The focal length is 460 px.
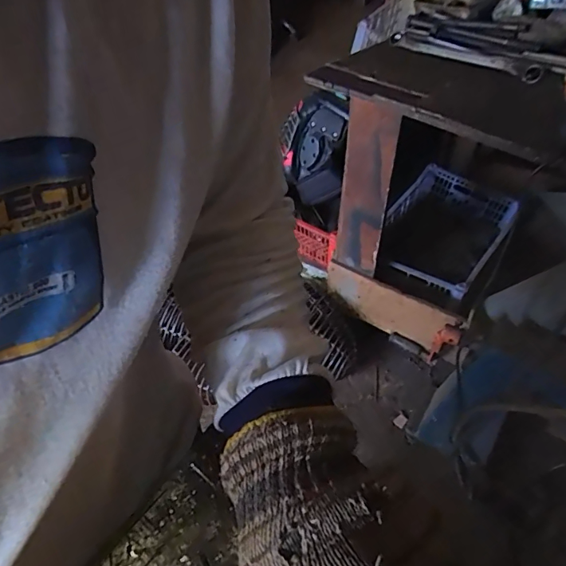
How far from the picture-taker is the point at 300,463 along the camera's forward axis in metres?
0.244

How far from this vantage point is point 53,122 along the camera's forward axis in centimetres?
16.1

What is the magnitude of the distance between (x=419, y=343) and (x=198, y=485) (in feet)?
3.400

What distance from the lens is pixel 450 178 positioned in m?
1.447

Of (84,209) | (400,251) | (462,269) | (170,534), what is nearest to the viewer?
(84,209)

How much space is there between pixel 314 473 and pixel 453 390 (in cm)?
95.9

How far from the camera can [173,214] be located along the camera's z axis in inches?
8.60

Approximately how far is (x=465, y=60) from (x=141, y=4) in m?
1.021

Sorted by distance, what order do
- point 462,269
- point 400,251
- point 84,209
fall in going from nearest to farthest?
point 84,209
point 462,269
point 400,251

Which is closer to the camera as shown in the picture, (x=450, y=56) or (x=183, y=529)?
(x=183, y=529)

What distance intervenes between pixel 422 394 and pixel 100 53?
1.325 meters

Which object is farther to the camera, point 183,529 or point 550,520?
point 550,520

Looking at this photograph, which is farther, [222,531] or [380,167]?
[380,167]

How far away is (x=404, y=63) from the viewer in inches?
40.68

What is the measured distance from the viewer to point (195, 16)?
196 mm

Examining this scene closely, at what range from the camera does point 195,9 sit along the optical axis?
0.195 meters

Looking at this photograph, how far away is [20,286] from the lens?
0.178m

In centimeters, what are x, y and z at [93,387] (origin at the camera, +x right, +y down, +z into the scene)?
(-9.3, 5.1, 22.7)

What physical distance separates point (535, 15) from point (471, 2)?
24.2 cm

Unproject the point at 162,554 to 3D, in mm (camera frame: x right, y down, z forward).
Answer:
(-74, 165, 280)

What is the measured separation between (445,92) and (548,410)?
2.215 ft

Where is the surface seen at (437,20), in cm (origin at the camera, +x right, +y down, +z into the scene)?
(38.4, -65.3, 114.2)

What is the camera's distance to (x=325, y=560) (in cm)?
20.7
